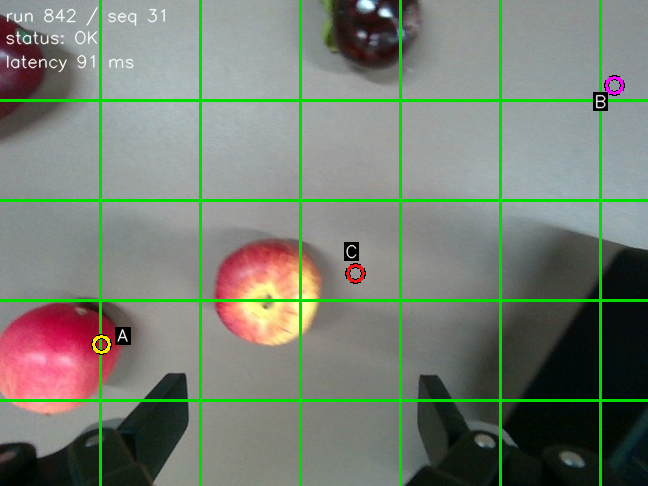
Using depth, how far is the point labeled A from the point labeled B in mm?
427 mm.
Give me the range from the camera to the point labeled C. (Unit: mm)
319 mm.
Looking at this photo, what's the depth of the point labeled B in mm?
289 mm.
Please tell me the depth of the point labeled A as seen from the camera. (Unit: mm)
290 mm.
